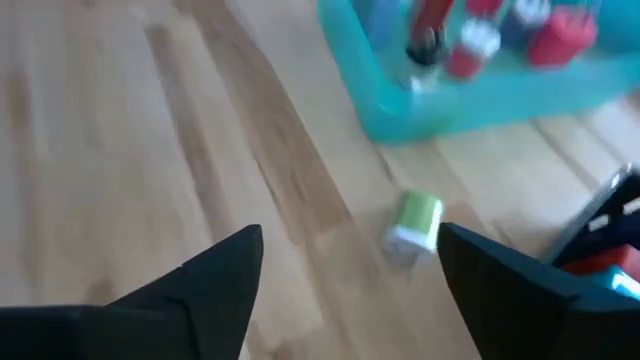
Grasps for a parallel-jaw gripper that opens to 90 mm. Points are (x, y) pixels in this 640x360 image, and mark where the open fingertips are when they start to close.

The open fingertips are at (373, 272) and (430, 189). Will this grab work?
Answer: Yes

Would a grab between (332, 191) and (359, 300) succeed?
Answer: No

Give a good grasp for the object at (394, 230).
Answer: [[374, 214], [439, 244]]

